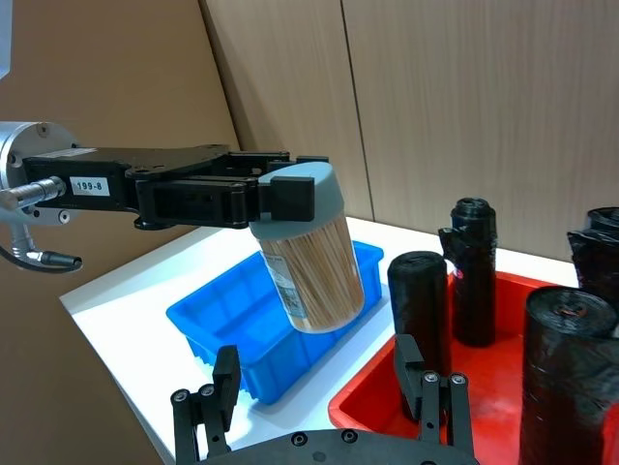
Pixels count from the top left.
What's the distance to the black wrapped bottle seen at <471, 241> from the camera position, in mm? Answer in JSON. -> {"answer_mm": 356}
